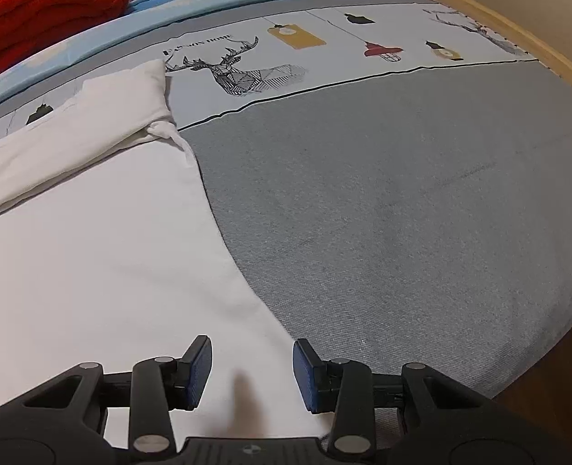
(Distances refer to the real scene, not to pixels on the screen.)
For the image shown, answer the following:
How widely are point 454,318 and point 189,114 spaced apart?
353 millimetres

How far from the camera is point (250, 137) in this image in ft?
1.151

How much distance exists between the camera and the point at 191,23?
2.002 feet

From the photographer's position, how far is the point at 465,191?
0.302 metres

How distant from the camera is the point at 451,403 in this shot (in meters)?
0.071

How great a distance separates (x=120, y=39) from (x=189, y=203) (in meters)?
0.556

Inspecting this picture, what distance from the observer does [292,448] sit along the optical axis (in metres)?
0.054

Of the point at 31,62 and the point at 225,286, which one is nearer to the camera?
the point at 225,286

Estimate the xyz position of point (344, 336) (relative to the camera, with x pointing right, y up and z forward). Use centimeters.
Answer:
(4.0, -6.8, 21.9)

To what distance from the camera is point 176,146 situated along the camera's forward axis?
346 millimetres

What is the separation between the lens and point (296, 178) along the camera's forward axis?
310mm

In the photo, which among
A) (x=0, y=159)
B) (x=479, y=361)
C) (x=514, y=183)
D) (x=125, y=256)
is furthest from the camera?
(x=0, y=159)

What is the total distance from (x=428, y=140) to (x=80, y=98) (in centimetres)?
49.4

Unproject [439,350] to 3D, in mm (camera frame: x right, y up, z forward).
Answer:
(109, -79, 211)

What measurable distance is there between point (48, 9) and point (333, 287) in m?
0.907

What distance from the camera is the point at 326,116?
37.2 centimetres

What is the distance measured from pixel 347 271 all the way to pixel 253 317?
0.252ft

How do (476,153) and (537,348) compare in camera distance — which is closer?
(537,348)

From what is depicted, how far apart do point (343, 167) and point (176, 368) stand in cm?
26.3

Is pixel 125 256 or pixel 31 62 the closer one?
pixel 125 256

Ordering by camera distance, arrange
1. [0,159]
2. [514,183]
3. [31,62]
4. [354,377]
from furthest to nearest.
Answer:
[31,62], [0,159], [514,183], [354,377]

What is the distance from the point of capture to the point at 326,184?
0.306 metres

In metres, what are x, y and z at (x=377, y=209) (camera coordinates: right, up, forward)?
(0.079, 0.021, 0.287)
